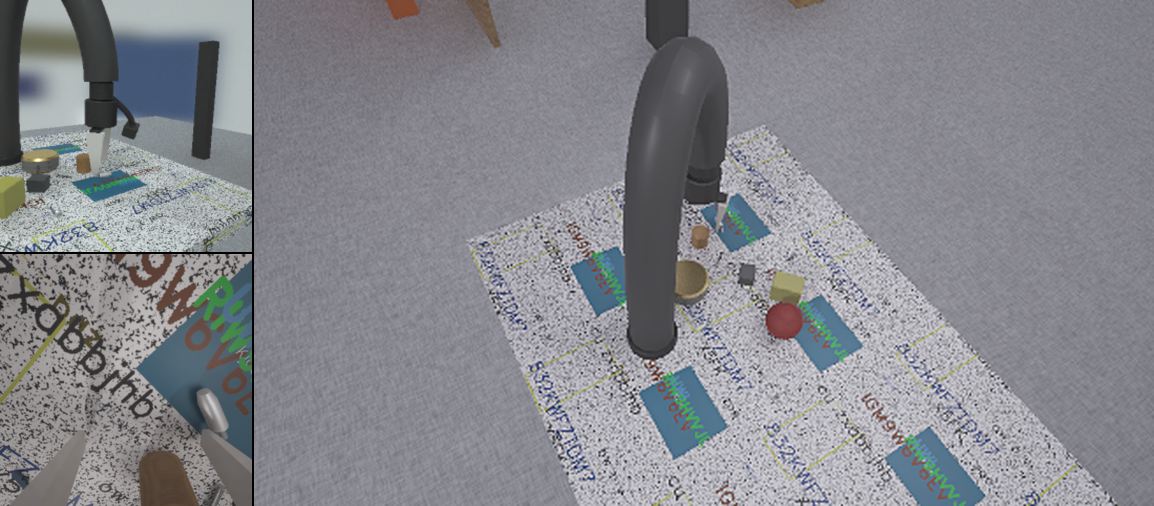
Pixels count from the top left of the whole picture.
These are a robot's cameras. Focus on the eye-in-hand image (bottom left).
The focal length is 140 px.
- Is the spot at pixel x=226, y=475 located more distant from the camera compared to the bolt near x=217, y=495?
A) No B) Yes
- A
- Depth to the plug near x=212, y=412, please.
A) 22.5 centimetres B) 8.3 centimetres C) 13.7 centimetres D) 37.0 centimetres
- B
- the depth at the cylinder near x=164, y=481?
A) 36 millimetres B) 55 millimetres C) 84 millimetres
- C
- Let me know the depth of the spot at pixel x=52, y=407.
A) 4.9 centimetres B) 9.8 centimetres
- B
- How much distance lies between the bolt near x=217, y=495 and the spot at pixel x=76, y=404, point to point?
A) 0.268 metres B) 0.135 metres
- B
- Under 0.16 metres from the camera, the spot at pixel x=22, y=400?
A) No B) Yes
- B
